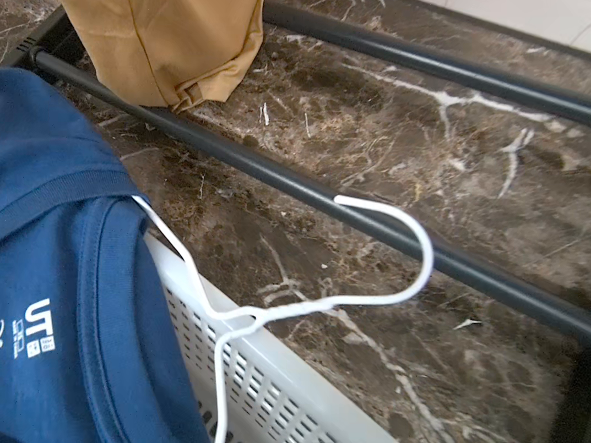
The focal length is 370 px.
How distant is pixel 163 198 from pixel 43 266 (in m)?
0.181

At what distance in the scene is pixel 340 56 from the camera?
41.2cm

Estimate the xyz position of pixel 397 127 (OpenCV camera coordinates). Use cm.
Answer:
(8.5, -7.7, 37.1)

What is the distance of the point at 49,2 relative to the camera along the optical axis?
0.456 m

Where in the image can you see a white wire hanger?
(250, 312)

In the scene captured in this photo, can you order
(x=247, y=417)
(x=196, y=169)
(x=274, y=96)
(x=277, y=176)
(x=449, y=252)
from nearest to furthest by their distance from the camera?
(x=247, y=417), (x=449, y=252), (x=277, y=176), (x=196, y=169), (x=274, y=96)

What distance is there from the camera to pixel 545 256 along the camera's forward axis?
31.9 centimetres

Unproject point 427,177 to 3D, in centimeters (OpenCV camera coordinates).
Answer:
(10.3, -3.2, 34.7)

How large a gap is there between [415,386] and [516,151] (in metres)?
0.206

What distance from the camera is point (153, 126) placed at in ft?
1.110

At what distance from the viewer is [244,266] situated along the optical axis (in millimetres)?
299

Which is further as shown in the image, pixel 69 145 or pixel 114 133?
pixel 114 133

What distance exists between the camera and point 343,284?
0.977 feet

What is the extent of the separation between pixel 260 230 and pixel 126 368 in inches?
7.07

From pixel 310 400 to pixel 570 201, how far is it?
277 mm

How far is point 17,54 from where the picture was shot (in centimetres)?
35.3

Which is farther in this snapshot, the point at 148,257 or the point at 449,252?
the point at 449,252

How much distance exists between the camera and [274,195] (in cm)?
33.3
